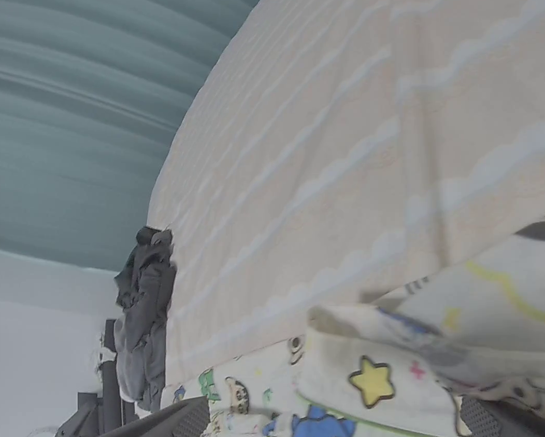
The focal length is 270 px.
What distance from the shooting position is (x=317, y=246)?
0.645ft

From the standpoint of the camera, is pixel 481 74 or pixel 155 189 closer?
pixel 481 74

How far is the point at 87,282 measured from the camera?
2.35 m

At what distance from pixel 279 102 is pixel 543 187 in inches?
12.32

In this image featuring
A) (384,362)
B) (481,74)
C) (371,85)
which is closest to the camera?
(384,362)

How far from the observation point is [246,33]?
0.80 m

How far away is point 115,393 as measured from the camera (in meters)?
1.84

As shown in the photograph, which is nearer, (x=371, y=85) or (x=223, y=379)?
(x=371, y=85)

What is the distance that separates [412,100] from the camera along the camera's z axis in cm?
15.1

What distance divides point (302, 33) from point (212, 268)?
0.36 m

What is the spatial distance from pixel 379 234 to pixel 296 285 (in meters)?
0.08

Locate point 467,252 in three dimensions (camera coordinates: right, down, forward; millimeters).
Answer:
(89, 13, 102)

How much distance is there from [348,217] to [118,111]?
166.7 cm

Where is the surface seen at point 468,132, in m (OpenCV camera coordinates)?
(0.100, -0.050, 0.117)

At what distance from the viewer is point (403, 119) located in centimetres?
15.4

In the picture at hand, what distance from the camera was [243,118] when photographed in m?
0.45

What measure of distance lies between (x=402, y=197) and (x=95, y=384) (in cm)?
281.9

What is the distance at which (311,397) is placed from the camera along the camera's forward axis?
11.7cm

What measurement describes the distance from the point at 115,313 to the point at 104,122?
1736mm

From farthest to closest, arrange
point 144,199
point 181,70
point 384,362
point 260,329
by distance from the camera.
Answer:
point 144,199 → point 181,70 → point 260,329 → point 384,362

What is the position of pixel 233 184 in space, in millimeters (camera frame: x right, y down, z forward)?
(-55, -48, 389)

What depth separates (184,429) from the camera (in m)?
0.07

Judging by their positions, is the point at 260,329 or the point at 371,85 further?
the point at 260,329
